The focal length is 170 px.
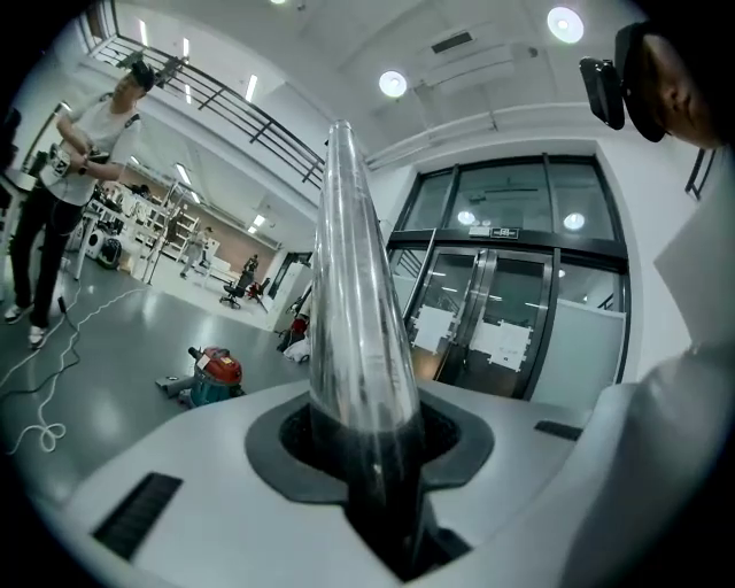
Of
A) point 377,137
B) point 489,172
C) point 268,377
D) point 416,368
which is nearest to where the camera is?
point 268,377

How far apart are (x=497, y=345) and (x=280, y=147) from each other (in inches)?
188.85

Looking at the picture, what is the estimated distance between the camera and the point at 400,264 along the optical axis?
311.7 cm

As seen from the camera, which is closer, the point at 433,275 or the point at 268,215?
the point at 433,275

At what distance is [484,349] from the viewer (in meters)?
1.666

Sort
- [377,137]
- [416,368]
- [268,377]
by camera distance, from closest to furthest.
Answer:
[268,377], [416,368], [377,137]

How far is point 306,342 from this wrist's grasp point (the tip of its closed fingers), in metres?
2.866

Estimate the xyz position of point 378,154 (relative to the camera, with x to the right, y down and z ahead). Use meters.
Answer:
(0.335, -3.473, 3.751)

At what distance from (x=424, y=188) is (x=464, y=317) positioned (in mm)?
3125

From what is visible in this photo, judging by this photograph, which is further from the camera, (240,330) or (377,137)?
(377,137)

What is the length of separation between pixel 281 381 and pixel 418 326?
6.149 ft

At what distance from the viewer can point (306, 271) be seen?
3950 mm

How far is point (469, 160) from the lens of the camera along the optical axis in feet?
8.761

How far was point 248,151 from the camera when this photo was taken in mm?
2168

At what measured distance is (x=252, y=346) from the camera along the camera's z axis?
2.276 meters

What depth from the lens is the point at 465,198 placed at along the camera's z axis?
2.700 meters

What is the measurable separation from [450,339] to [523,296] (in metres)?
0.983

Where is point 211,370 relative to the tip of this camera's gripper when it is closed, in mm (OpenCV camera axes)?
(-938, 431, 686)

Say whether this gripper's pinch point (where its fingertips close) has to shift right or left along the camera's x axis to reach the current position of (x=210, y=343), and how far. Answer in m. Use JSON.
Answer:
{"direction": "left", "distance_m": 1.906}

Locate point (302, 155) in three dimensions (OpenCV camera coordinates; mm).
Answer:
(-1328, -2876, 3027)

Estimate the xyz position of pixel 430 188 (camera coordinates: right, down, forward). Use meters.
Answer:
(1.444, -2.275, 3.421)

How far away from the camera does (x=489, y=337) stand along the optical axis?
5.489 ft

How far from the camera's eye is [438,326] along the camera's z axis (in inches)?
84.25

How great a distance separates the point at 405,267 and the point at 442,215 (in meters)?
1.118

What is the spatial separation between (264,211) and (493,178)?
204.29 inches

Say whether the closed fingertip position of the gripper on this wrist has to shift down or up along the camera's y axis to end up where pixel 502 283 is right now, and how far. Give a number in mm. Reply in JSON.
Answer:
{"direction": "up", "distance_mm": 146}

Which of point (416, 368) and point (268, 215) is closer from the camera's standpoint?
point (416, 368)
